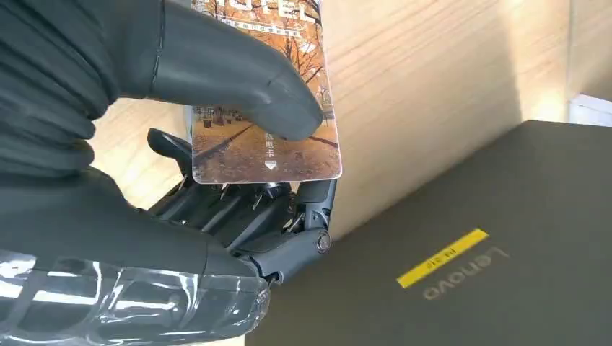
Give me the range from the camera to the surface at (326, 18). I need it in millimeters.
228 millimeters, roughly.
